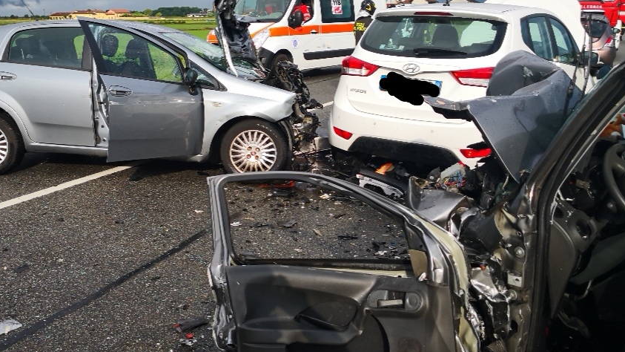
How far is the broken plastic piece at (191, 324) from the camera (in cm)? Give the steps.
Endpoints: (174, 327), (208, 321)
Actual span ≈ 21.5 cm
Span in the image = sqrt((208 - 174)^2 + (327 - 321)^2) = 35 px
Focal length ≈ 610 px
Depth = focal length * actual span / span in the image = 610 * 21.5 / 35 = 374.7 cm
